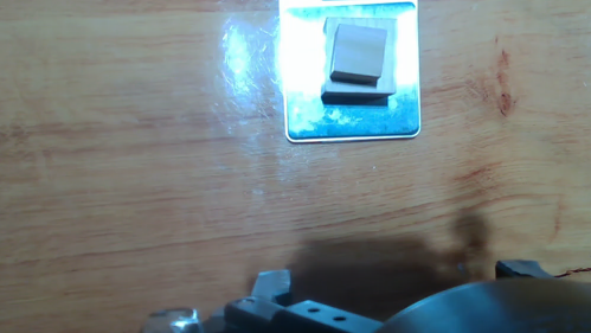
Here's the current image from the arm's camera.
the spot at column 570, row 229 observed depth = 427 millimeters.
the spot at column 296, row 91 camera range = 412 millimeters.
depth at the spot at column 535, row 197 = 426 millimeters.
